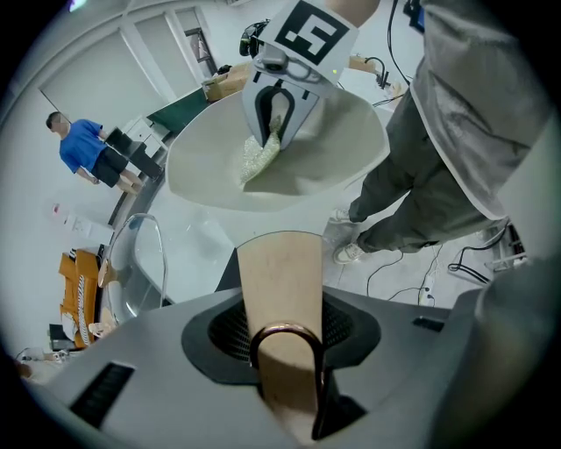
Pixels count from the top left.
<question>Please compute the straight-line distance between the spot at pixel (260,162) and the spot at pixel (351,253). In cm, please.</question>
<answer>81.9 cm.</answer>
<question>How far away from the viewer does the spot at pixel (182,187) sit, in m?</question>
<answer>0.140 m.</answer>
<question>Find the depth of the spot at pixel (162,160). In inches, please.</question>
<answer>12.8 in.</answer>
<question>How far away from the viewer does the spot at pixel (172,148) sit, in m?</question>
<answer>0.157 m.</answer>
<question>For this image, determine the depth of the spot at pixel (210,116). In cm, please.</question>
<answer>19.6 cm.</answer>
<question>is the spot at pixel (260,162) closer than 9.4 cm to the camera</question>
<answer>No.</answer>
